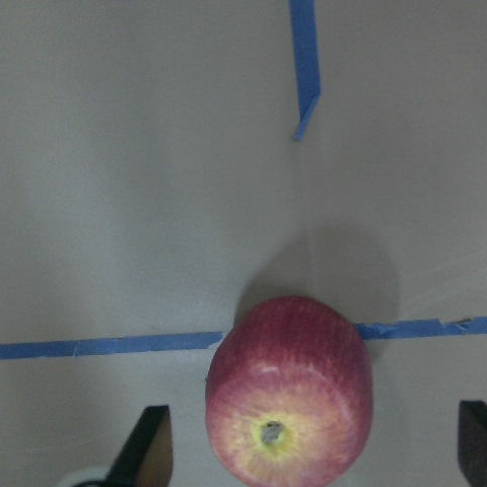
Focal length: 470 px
from the fingertips, is the dark apple at pixel [289, 391] under 10 millimeters away
(yes/no)
No.
